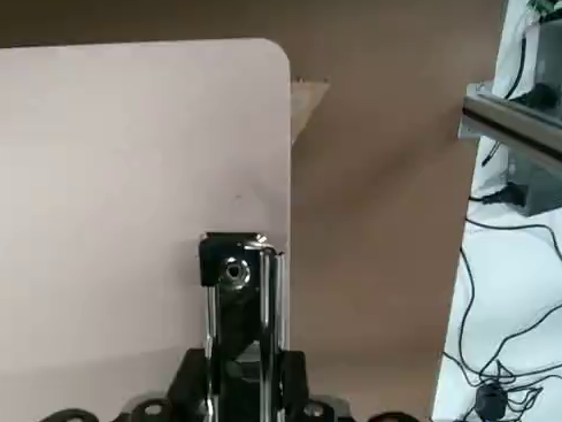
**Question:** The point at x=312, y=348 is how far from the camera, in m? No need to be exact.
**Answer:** About 0.77 m.

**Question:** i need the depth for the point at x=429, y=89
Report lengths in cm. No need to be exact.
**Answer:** About 61 cm.

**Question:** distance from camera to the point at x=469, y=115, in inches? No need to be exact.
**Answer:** About 24 in.

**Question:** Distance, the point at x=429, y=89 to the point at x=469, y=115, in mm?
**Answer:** About 67 mm.

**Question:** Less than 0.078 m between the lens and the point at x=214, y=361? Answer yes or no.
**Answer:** No.

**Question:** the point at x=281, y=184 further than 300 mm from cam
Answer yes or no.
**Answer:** No.

